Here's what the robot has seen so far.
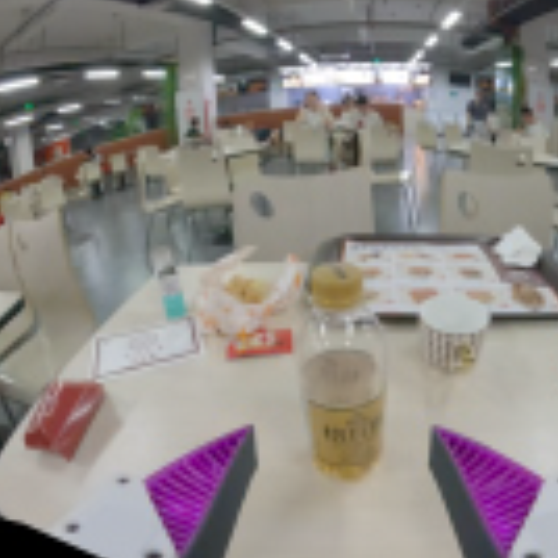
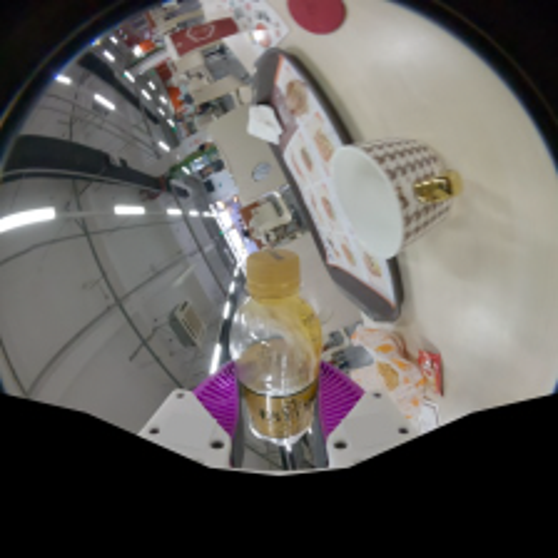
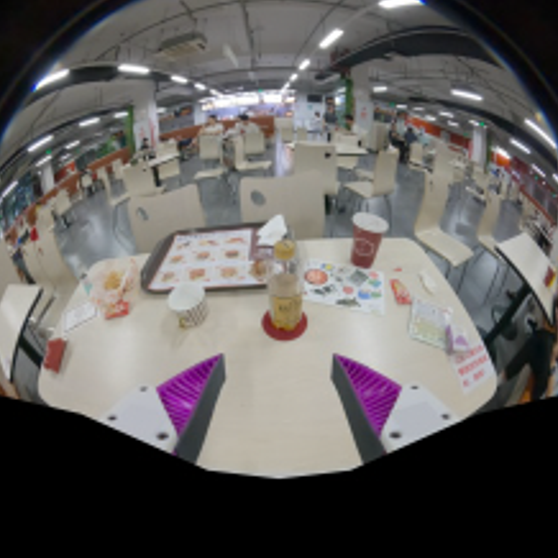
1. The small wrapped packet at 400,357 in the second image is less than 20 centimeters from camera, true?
no
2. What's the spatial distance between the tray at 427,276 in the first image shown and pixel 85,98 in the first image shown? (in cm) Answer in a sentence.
They're about 870.1 centimeters apart.
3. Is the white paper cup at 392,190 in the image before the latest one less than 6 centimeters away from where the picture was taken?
no
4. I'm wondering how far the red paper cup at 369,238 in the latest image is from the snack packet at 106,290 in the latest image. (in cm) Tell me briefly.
Best guess: 68.5 centimeters.
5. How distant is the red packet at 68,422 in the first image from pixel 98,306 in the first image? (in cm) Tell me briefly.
roughly 236.0 centimeters
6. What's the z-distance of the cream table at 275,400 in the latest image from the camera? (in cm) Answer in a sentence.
I'd say 32.2 centimeters.
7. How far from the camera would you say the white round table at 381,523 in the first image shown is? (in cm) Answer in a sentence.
I'd say 22.1 centimeters.
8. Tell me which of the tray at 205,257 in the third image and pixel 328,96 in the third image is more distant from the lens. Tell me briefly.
pixel 328,96 in the third image
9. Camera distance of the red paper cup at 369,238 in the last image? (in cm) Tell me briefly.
Maybe 49.1 centimeters.
